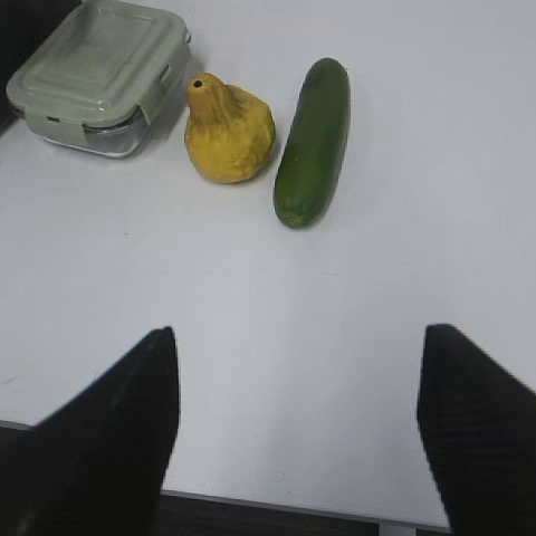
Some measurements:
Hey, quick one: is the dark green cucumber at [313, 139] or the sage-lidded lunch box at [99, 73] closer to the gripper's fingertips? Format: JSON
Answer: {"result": "dark green cucumber"}
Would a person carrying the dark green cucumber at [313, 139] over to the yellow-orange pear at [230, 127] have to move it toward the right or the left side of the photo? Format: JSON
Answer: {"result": "left"}
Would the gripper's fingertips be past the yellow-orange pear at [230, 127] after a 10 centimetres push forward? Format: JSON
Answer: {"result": false}
